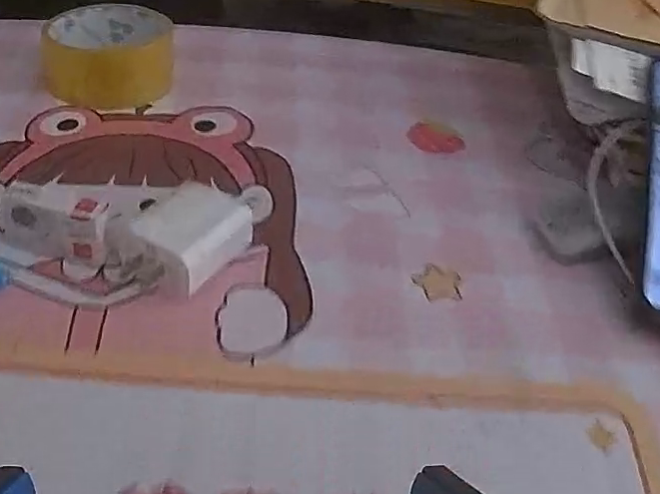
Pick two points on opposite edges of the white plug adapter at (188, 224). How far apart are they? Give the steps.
Actual size ~ 4.4 cm
Edges: (167, 196), (221, 268)
Size in pixels = sqrt((221 - 167)**2 + (268 - 196)**2) = 90 px
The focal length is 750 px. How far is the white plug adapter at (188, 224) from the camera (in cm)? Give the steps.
Depth = focal length * actual size / size in pixels = 750 * 4.4 / 90 = 36.7 cm
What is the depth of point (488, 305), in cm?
34.5
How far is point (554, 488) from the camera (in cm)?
27.1
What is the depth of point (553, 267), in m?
0.366
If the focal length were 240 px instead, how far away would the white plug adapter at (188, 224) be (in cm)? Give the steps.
Depth = focal length * actual size / size in pixels = 240 * 4.4 / 90 = 11.7 cm
